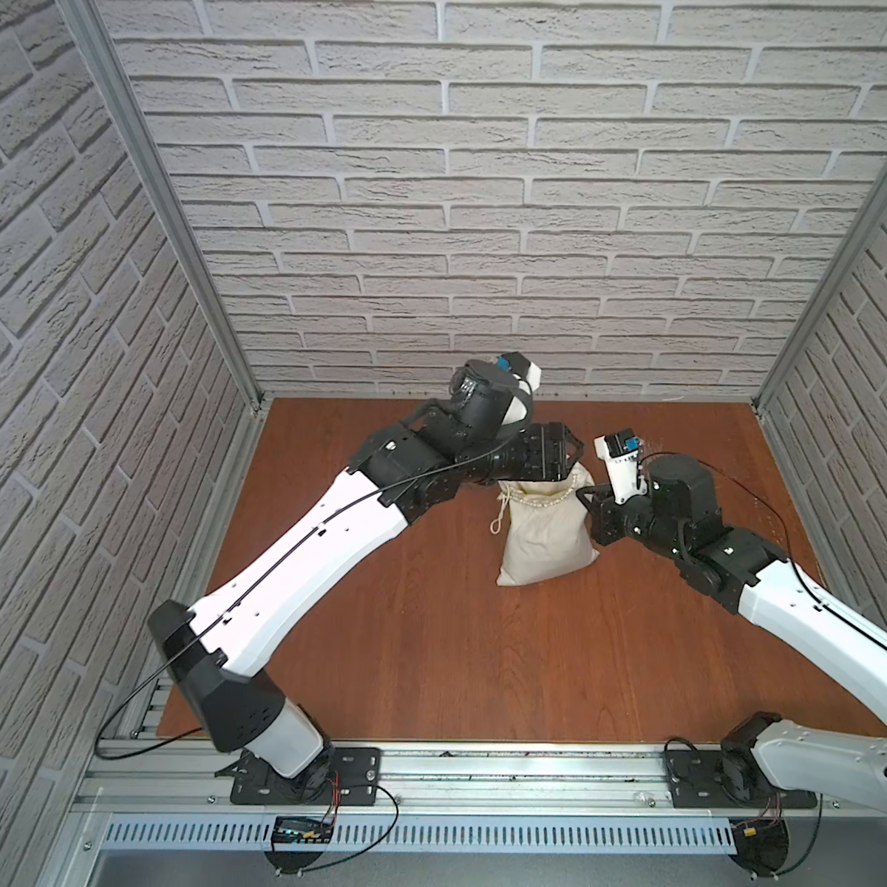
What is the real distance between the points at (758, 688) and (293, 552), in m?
0.768
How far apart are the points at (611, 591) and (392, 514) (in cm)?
60.5
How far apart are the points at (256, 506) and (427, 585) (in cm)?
38.1
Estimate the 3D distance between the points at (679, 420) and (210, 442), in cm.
100.5
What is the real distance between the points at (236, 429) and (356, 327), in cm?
37.0
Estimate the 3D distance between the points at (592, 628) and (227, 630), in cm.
63.4
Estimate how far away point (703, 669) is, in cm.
85.5
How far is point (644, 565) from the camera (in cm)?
96.6
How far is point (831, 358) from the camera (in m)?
1.040
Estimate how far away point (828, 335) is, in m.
1.052
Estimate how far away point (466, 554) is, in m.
0.980
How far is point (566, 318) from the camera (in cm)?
110.6
